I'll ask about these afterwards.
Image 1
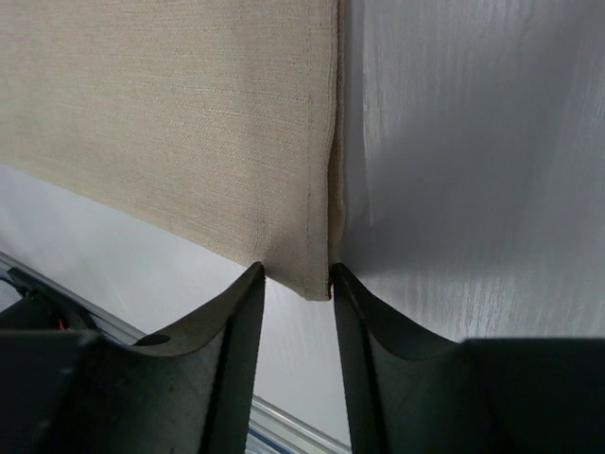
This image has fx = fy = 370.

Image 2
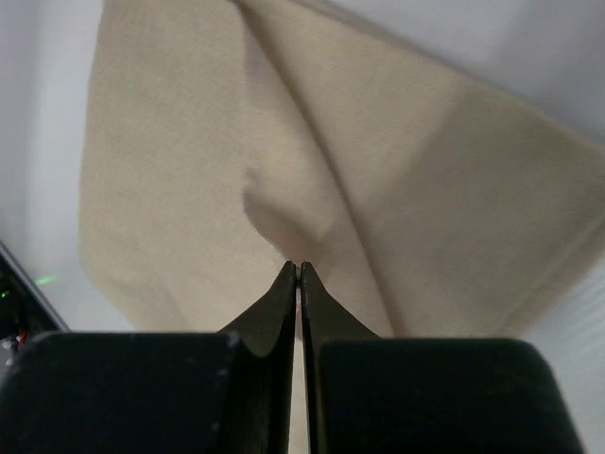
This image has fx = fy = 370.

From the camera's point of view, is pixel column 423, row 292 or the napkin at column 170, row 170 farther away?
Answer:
napkin at column 170, row 170
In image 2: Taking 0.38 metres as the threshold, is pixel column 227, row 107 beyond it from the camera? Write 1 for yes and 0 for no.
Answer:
0
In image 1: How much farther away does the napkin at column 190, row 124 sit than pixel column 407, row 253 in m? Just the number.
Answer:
0.022
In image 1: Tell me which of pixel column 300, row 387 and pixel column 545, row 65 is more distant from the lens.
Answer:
pixel column 300, row 387
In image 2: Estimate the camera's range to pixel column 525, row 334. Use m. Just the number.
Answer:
0.144
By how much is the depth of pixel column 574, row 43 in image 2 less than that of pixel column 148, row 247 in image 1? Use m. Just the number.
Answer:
0.125
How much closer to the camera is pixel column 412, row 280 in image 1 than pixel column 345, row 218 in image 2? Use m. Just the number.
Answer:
0.038
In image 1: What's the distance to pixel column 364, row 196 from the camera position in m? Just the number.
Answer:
0.122
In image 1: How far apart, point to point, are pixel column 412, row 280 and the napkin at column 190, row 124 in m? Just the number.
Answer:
0.104
